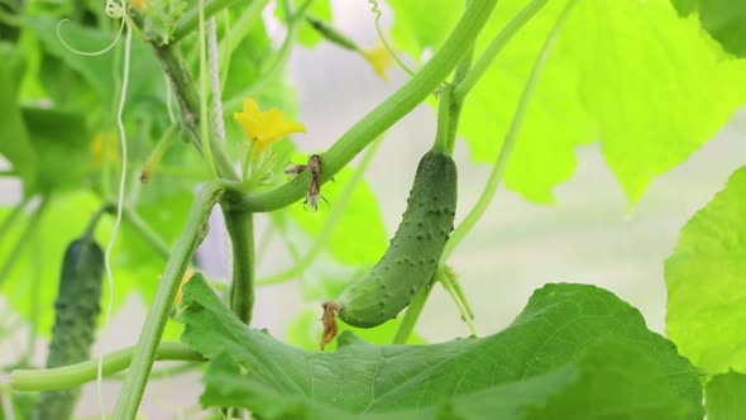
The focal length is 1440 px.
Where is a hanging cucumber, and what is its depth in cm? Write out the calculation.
Location: (406, 248)
Endpoints: (360, 327), (454, 163)
Span in pixels = √((454 − 360)² + (327 − 163)²) = 189 px
True span ≈ 8.9 cm
Distance = focal length × true span ÷ span in pixels = 1440 × 8.9 ÷ 189 = 67.8 cm
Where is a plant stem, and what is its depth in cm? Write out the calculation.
Location: (90, 370)
Endpoints: (12, 385), (196, 352)
Span in pixels = √((196 − 12)² + (385 − 352)²) = 187 px
True span ≈ 9.0 cm
Distance = focal length × true span ÷ span in pixels = 1440 × 9.0 ÷ 187 = 69.3 cm
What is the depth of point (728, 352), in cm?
78.0
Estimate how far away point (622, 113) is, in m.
0.915
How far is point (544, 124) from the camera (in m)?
1.012
